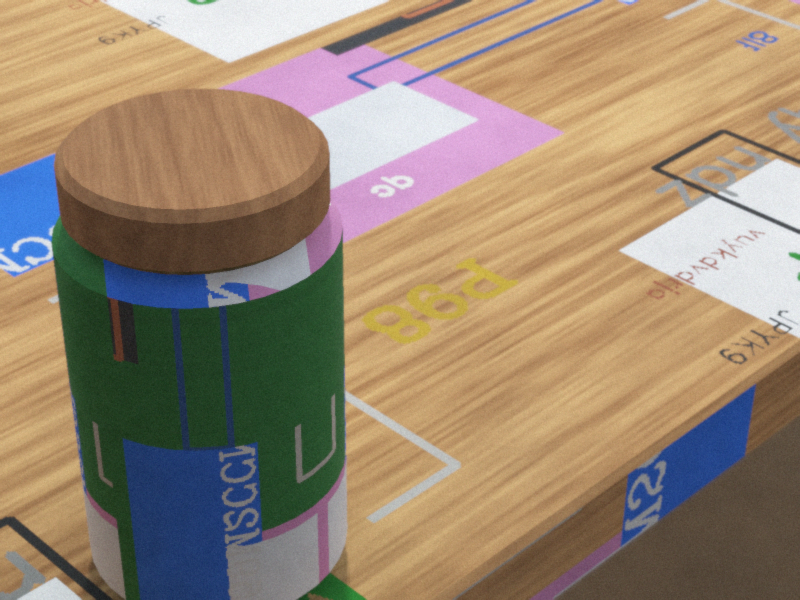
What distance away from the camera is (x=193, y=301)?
325 mm

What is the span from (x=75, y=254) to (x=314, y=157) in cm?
5.3

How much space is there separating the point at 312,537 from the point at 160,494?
0.04 m

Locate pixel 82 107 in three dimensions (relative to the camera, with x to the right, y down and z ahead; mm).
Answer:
(-115, -70, 597)

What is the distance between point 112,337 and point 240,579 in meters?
0.07

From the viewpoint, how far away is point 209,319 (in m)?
0.33

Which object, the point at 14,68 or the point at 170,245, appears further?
the point at 14,68

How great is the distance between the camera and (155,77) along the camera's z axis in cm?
61.8

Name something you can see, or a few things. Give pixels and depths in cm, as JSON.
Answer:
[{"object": "jar", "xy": [204, 344], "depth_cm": 33.0}]

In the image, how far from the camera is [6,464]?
0.43 metres

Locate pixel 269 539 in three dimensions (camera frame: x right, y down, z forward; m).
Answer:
(-0.029, 0.053, 0.363)

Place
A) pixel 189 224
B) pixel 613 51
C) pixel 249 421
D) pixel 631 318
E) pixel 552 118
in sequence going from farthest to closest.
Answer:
pixel 613 51
pixel 552 118
pixel 631 318
pixel 249 421
pixel 189 224

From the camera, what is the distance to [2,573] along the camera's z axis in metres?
0.39

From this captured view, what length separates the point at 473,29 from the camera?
2.153 feet

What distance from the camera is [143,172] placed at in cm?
32.9

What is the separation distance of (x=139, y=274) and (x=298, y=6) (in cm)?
36.6

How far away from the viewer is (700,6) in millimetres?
677

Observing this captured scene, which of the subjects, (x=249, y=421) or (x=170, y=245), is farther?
(x=249, y=421)
